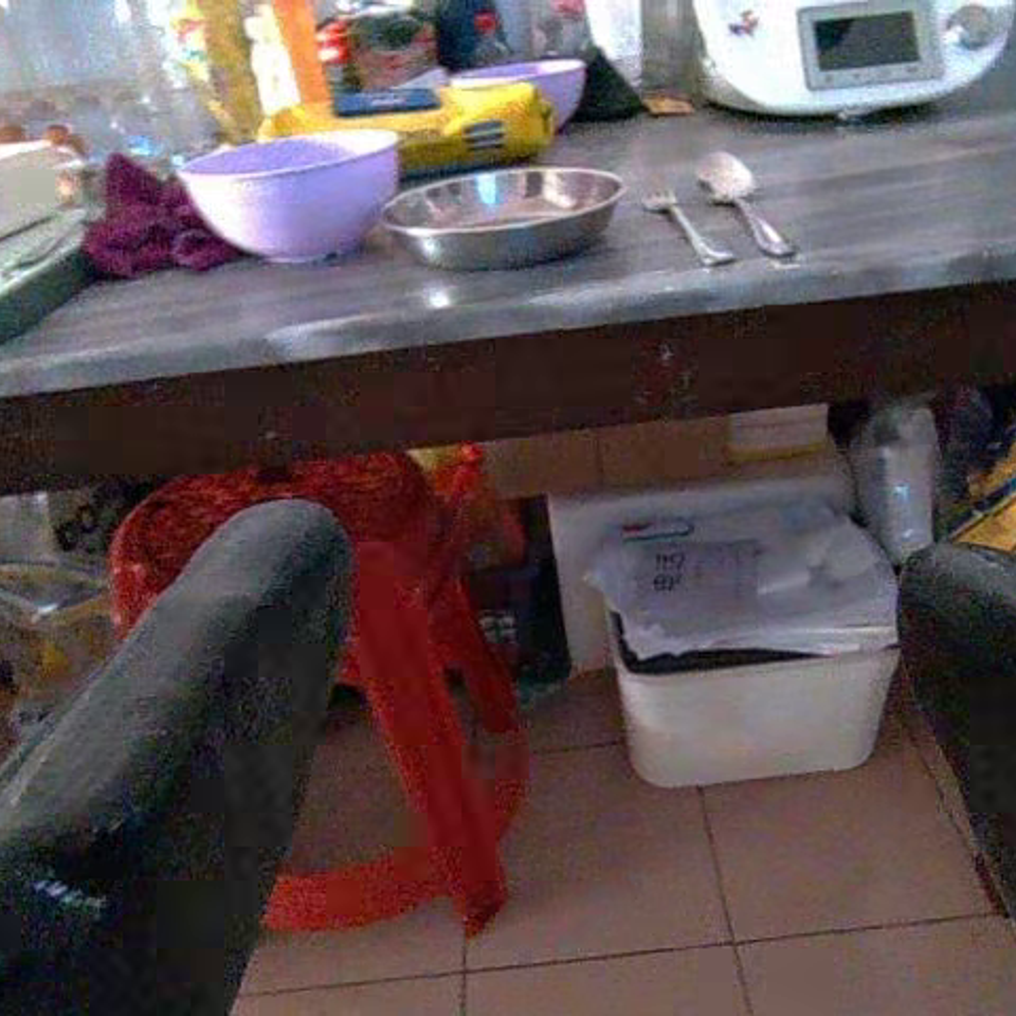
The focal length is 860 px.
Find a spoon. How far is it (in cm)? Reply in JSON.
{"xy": [724, 174], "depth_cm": 59.3}
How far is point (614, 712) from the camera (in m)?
1.157
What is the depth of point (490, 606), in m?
1.164
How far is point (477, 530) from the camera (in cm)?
112.5
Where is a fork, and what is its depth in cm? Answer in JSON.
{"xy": [659, 202], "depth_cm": 58.9}
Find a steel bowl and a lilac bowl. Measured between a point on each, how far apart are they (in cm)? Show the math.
Steel bowl: at (523, 202), depth ~ 57.7 cm
Lilac bowl: at (293, 200), depth ~ 51.9 cm
Offset across the image ~ 13.8 cm
Depth offset = 57.7 - 51.9 = 5.8 cm
Total distance = sqrt(offset across the image**2 + depth offset**2) = sqrt(13.8**2 + 5.8**2) = 15.0 cm
